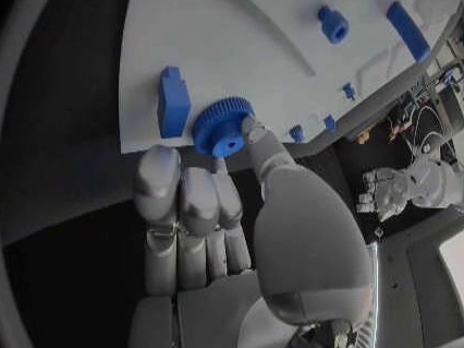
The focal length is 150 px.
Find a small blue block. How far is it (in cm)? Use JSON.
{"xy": [173, 99], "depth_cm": 5.7}
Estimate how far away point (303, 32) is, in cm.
6.6
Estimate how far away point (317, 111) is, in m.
0.216
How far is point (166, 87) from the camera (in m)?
0.057
